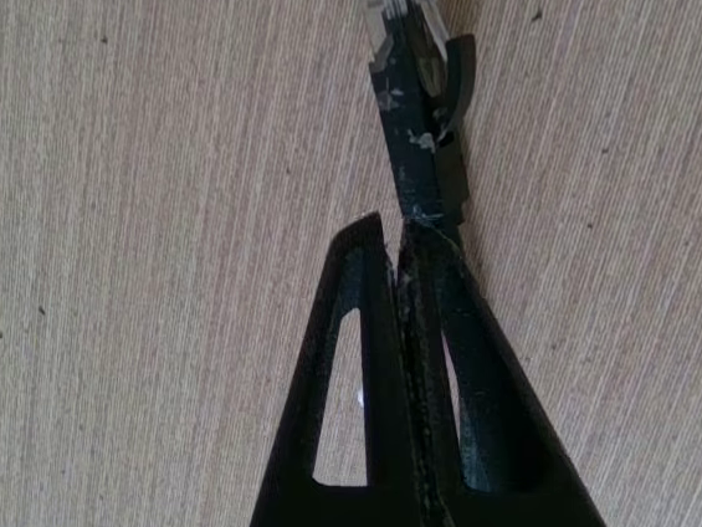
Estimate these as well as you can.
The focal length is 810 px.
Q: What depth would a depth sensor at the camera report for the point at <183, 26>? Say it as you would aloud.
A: Fourteen centimetres.
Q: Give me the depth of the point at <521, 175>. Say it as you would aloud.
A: Thirteen centimetres.
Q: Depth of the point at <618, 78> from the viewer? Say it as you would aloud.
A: Thirteen centimetres.
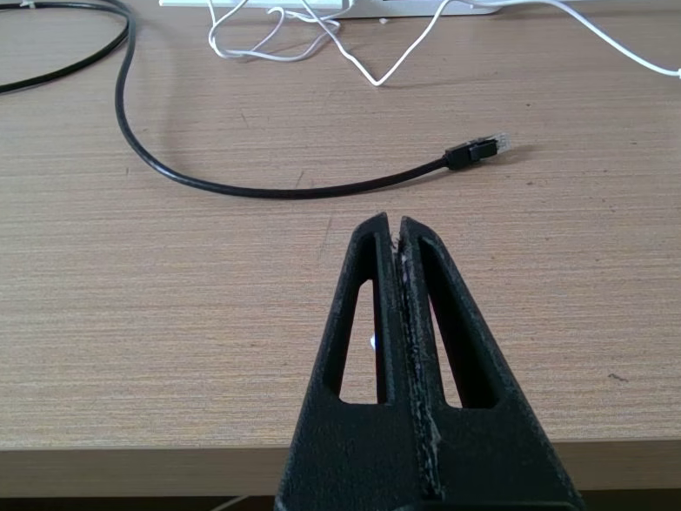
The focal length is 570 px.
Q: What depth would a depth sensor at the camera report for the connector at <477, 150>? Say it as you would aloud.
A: Thirty-three centimetres.
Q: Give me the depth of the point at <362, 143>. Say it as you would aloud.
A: Thirty-six centimetres.
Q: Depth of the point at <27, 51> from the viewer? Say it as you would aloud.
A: Forty-eight centimetres.
